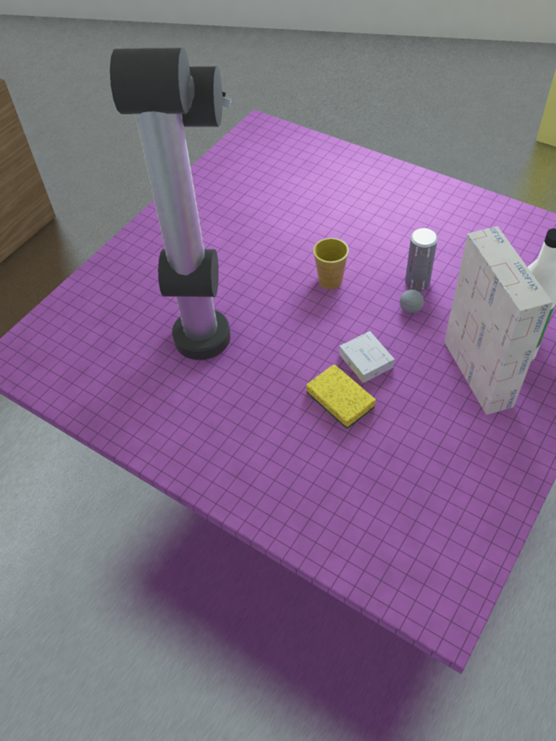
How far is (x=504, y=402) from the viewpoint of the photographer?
132.7cm

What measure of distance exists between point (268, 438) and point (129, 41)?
2769mm

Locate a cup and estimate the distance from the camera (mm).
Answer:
(331, 269), 1494 mm

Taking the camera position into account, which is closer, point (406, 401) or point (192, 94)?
point (192, 94)

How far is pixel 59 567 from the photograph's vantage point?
1.868 metres

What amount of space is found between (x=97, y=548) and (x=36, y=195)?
1330 millimetres

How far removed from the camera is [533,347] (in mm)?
1208

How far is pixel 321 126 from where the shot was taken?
2.955 metres

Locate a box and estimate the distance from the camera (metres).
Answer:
[495, 319], 1.204 metres

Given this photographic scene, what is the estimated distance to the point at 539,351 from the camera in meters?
1.427

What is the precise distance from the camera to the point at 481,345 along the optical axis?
1286 mm

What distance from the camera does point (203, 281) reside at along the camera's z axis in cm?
129.3

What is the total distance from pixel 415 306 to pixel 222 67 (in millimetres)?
2233

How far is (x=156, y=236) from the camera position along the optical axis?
5.509 feet

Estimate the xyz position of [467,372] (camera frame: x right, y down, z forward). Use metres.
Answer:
(0.358, 0.003, 1.378)

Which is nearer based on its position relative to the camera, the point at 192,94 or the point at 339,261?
the point at 192,94

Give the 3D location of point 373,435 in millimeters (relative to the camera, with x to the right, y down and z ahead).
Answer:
(175, 120, 1328)

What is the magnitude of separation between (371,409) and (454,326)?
224 mm

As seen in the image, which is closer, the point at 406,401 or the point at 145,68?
the point at 145,68
